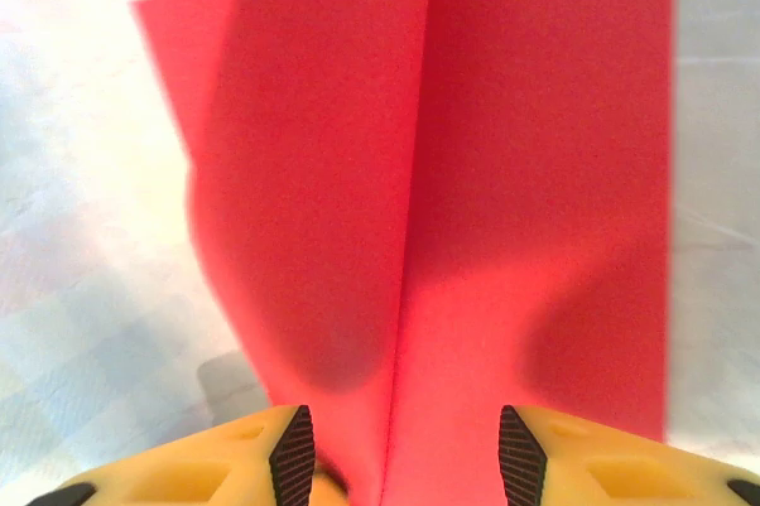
wrist cam: the red sheet at [405, 294] above or below the jaws' center line, how far
=> up: 1.8 centimetres
What distance along the pointing axis separates the jaws from the red sheet at [405, 294]?
=> 1.9 centimetres
